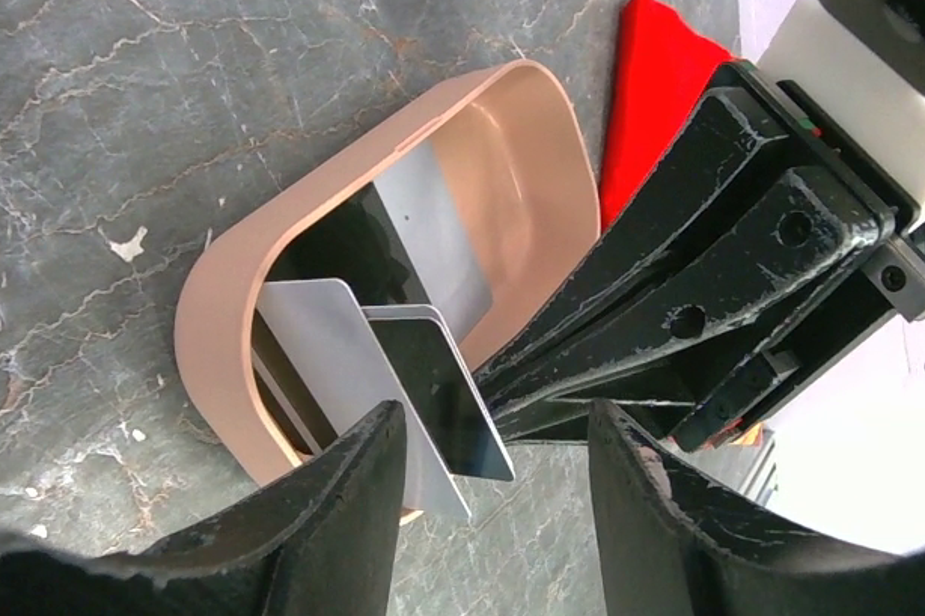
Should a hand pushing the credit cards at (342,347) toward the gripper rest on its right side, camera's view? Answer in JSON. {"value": "no"}
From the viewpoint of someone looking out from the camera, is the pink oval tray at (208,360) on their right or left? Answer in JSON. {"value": "left"}
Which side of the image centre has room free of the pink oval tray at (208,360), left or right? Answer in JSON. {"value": "right"}
